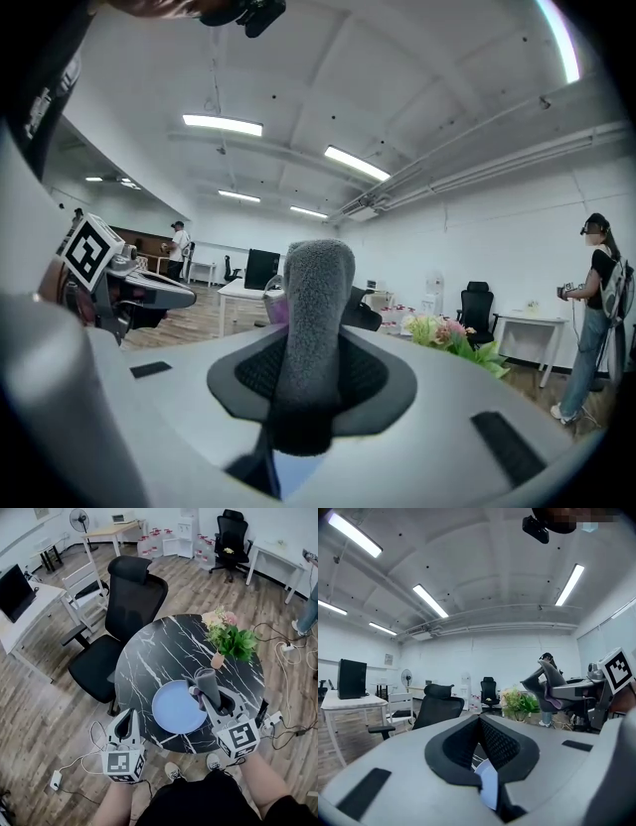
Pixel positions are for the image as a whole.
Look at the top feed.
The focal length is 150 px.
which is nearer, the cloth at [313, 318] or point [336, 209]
The cloth at [313, 318]
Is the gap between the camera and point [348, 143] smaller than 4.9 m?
Yes
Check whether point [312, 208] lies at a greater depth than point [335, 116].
Yes
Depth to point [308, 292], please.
Around 0.09 m
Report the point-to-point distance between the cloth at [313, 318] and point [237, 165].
Around 4.45 m
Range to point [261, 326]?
Around 0.99 m
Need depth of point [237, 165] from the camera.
Around 3.28 m
